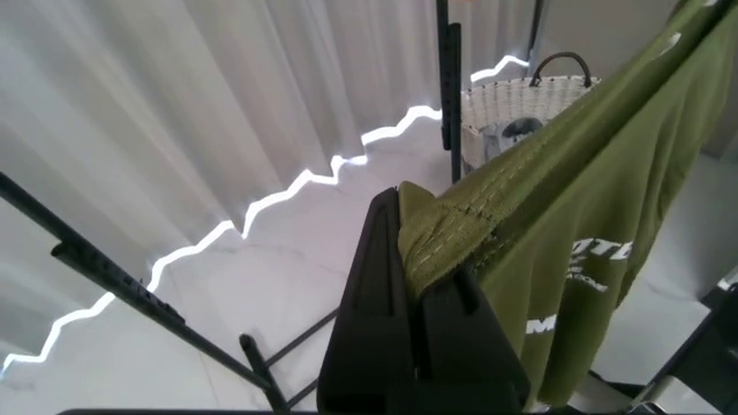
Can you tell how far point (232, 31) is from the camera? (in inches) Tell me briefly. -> From the lens, point (232, 31) is about 43.0 inches away.
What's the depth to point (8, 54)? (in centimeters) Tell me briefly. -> Seen from the camera, point (8, 54) lies at a depth of 85.3 centimeters.
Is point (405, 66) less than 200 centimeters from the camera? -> yes
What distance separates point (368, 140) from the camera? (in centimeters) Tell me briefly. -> The range from the camera to point (368, 140) is 166.1 centimeters.
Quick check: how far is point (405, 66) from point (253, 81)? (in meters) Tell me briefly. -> A straight line from point (405, 66) to point (253, 81) would be 0.654 meters long.
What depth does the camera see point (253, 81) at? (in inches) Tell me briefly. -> In this image, the depth of point (253, 81) is roughly 47.9 inches.
